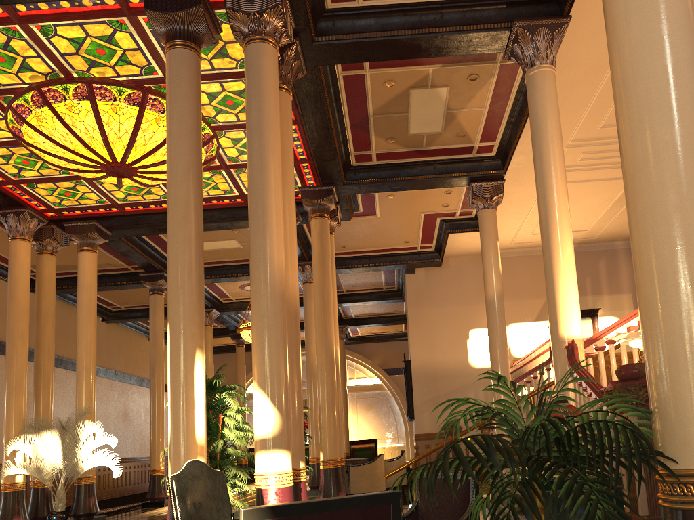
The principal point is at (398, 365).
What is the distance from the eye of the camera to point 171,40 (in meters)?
6.11

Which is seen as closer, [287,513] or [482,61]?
[287,513]

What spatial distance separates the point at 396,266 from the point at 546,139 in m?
9.37

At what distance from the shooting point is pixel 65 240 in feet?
39.5

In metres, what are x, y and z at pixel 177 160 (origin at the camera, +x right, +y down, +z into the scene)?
(-2.21, -2.07, 5.94)

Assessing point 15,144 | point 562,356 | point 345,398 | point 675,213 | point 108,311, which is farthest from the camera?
point 345,398

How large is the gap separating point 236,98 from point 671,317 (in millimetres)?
7954

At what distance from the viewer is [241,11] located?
6026mm

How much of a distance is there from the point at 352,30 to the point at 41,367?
8619mm

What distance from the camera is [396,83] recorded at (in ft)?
27.6

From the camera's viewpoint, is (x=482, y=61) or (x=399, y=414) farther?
(x=399, y=414)

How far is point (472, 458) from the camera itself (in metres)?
2.40

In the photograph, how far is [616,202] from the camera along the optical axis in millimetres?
13726

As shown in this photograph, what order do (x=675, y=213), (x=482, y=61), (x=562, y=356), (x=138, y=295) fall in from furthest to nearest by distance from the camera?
1. (x=138, y=295)
2. (x=482, y=61)
3. (x=562, y=356)
4. (x=675, y=213)

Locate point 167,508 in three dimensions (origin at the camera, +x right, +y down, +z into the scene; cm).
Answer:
(-529, 338, 1388)

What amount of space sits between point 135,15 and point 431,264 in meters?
10.3

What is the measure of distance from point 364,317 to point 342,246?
27.1 ft

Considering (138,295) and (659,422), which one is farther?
(138,295)

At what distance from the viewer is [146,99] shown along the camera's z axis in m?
8.08

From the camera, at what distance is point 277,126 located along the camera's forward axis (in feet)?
20.0

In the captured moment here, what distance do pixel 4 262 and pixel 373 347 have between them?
52.8 feet

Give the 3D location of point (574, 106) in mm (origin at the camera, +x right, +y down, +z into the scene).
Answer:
(2880, -4197, 9566)

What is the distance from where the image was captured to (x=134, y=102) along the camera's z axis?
805 centimetres
